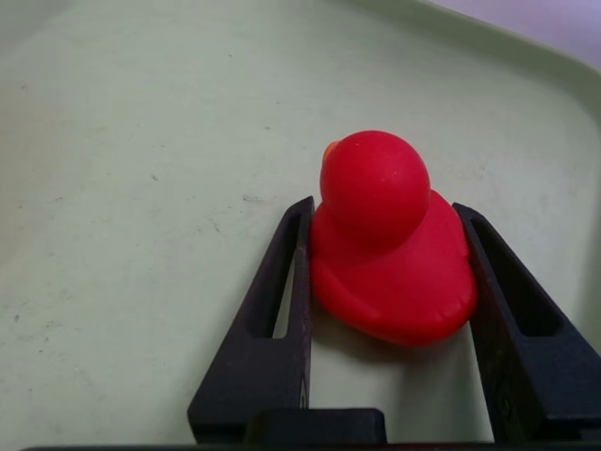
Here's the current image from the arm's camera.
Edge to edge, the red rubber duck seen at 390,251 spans 2 inches.
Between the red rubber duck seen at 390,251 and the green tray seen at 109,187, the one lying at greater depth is the green tray.
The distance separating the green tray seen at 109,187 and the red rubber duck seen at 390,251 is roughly 4 inches.
